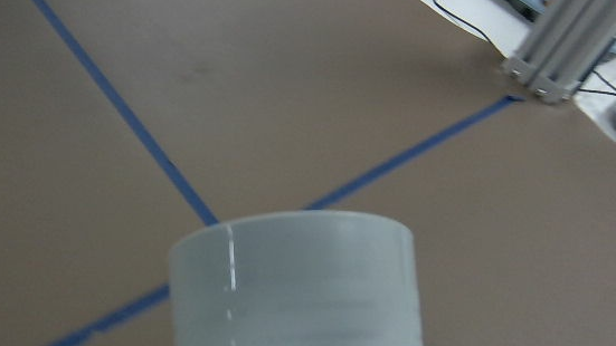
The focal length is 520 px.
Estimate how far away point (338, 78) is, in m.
0.480
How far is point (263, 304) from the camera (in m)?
0.110
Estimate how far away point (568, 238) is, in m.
0.435
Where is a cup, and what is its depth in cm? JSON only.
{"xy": [296, 304], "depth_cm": 10.8}
